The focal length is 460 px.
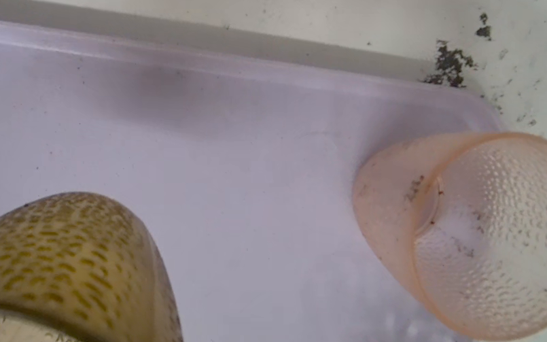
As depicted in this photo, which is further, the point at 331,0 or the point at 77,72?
the point at 331,0

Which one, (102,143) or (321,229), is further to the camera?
(321,229)

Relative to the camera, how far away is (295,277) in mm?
255

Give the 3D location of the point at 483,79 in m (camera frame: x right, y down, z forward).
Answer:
(0.108, -0.047, 0.271)

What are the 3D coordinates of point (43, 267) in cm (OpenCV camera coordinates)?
(-4.1, 1.6, 7.6)

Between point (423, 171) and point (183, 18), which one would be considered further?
point (183, 18)

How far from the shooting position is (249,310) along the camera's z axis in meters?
0.251

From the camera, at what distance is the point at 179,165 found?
231mm

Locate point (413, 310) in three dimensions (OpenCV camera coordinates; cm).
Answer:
(7.3, 7.1, 27.5)

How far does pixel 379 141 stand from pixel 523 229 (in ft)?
0.235

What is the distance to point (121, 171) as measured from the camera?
0.735 feet

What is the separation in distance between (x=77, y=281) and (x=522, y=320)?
0.600 ft

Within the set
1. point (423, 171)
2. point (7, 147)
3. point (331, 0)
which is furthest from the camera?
point (331, 0)

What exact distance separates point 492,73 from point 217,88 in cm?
14.9

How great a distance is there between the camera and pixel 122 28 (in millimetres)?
216

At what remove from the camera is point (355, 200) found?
244mm

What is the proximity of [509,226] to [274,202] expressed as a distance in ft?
0.345

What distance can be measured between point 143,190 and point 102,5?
0.090 m

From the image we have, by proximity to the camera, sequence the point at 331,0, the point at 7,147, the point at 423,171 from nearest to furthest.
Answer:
1. the point at 423,171
2. the point at 7,147
3. the point at 331,0

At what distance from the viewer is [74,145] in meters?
0.216

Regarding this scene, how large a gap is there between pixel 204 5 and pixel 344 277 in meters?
0.154

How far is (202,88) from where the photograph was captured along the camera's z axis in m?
0.229

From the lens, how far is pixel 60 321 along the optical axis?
2.67 inches
